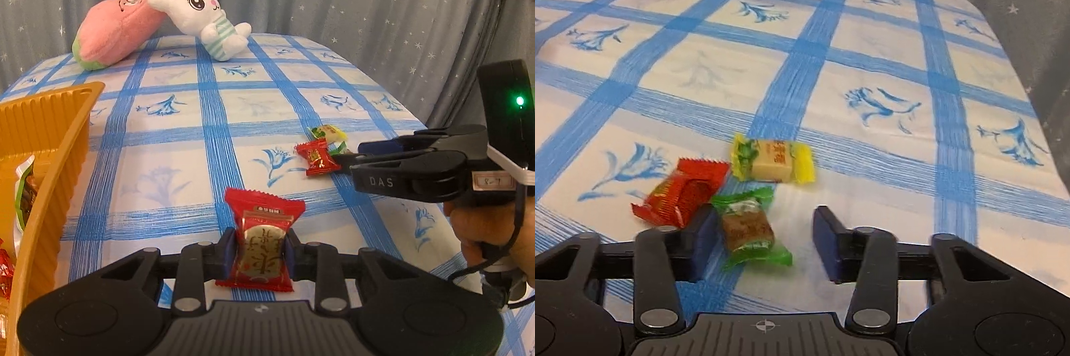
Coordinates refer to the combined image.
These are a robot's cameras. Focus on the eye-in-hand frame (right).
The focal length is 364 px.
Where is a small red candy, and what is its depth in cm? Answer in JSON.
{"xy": [686, 191], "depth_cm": 16.3}
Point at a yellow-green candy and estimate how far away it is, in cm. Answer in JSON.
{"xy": [773, 163], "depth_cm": 19.0}
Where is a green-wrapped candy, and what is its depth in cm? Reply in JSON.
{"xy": [749, 228], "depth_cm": 15.3}
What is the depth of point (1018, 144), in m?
0.224
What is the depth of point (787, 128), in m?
0.222
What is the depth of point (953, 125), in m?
0.237
